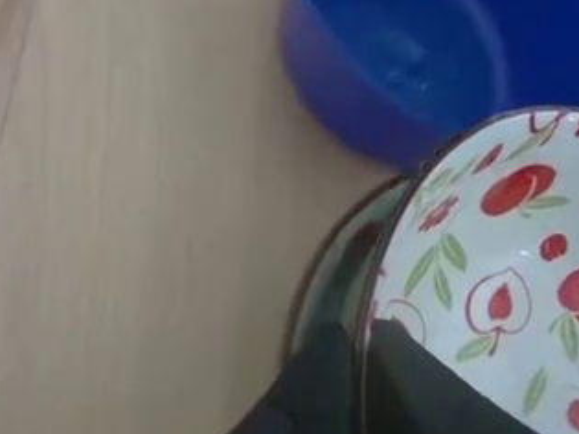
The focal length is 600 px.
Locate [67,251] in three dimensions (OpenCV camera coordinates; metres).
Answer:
(-0.061, 0.009, 0.164)

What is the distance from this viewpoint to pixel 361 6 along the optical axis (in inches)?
9.02

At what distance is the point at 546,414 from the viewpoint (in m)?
0.143

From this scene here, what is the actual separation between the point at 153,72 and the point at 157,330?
8.0cm

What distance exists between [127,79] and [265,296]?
7.9 centimetres

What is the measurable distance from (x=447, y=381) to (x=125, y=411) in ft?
0.339

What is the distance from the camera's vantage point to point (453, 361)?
13.8cm

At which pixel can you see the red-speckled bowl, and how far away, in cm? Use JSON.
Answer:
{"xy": [578, 295], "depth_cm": 14.9}

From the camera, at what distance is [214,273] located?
175mm

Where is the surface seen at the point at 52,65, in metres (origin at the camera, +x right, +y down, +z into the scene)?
(-0.070, -0.045, 0.180)

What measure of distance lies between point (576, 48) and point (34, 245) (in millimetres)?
194

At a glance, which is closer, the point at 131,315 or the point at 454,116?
the point at 131,315

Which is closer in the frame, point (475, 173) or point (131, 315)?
point (475, 173)

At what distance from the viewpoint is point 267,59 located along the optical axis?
0.674ft

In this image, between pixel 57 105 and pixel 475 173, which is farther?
pixel 57 105

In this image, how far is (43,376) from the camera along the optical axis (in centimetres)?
15.2

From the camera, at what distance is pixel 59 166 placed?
0.561 feet

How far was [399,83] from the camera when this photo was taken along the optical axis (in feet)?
0.737
